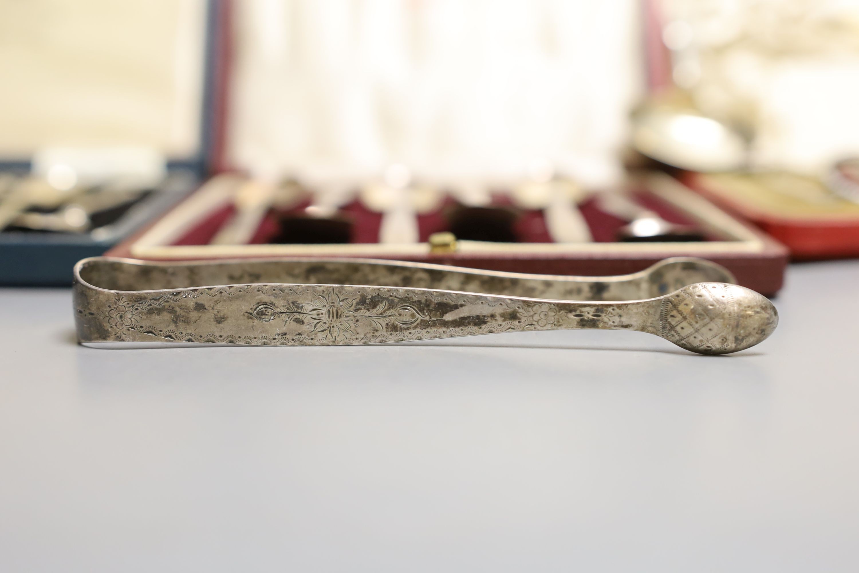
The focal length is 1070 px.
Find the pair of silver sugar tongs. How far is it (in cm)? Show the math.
Location: (404, 303)
Endpoints: (74, 298), (775, 308)
Size in the image = sqrt((775 - 74)^2 + (308 - 298)^2) = 701 px
Real size ≈ 13.8 cm
Distance = focal length * real size / size in the image = 1070 * 13.8 / 701 = 21.1 cm
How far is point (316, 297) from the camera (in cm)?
21.0
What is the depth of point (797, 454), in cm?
17.7
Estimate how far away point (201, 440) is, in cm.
18.1
